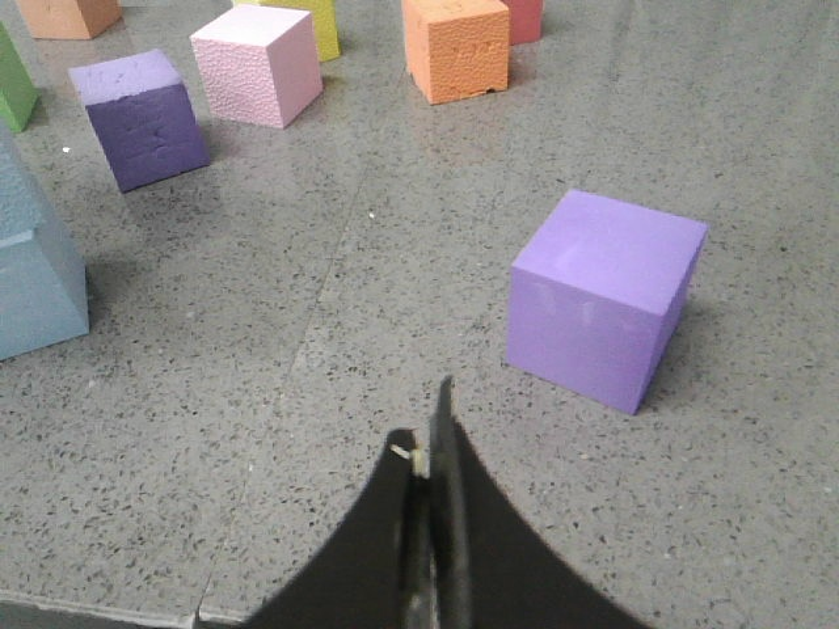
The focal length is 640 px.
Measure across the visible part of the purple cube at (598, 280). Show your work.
Physical size ~ 8.2 cm
Endpoints: (562, 385), (626, 203)
Apparent size = sqrt((626 - 562)**2 + (385 - 203)**2) = 193 px
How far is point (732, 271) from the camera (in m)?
0.330
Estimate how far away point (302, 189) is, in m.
0.405
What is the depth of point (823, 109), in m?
0.440
